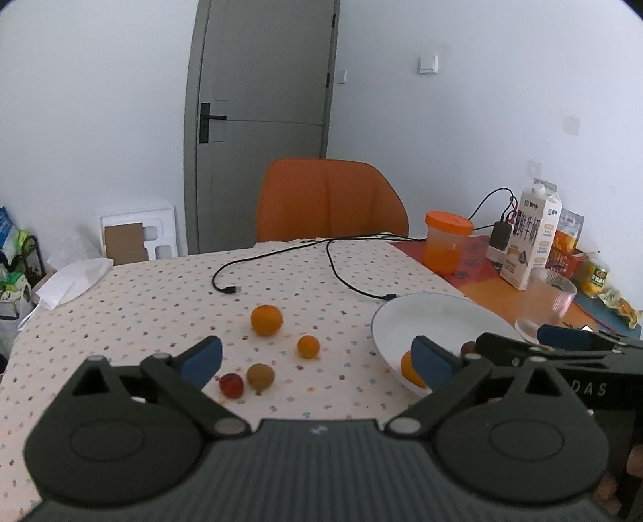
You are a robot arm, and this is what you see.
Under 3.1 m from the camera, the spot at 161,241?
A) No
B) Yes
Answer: B
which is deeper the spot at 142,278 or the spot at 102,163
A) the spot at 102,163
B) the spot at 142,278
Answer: A
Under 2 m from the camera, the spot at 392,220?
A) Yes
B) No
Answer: A
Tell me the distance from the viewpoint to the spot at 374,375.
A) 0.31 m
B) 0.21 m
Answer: A
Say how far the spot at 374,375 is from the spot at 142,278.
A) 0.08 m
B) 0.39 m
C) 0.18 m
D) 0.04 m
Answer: B
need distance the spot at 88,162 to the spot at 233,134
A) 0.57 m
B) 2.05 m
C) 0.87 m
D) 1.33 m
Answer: C
